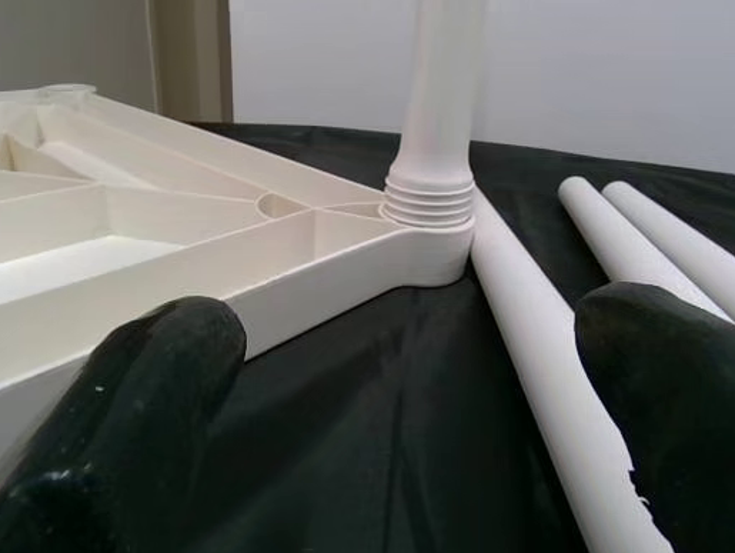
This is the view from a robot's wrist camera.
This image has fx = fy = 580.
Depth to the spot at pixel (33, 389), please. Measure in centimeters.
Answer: Maybe 15.3cm.
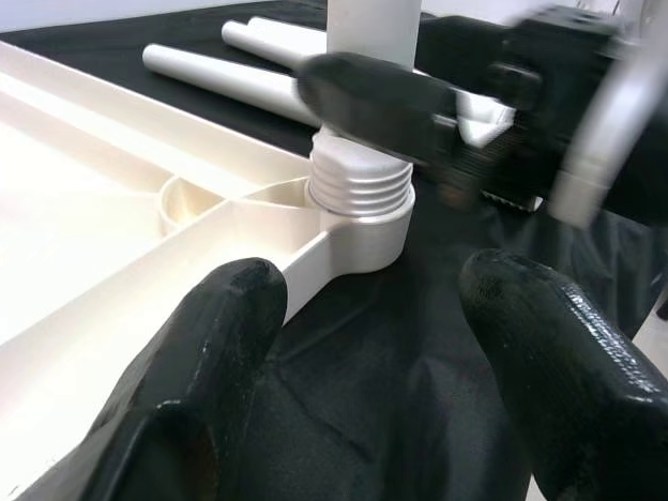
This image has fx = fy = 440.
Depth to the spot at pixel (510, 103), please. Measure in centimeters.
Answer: Maybe 12.8cm.
